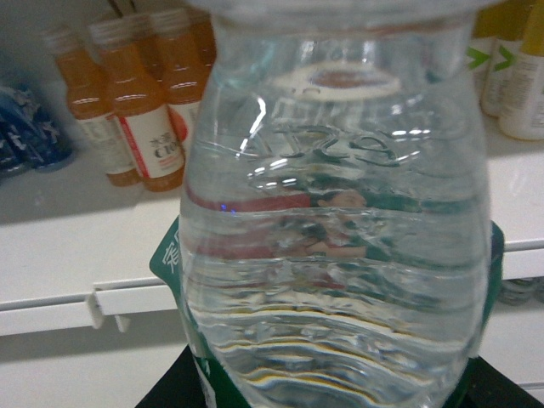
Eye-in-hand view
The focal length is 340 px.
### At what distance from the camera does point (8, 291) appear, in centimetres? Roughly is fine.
approx. 35 cm

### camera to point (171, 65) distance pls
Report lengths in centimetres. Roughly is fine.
approx. 38 cm

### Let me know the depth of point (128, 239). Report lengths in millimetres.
approx. 378 mm

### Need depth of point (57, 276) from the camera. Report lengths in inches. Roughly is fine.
approx. 14 in

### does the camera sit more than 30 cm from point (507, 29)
yes

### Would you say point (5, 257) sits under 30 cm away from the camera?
no

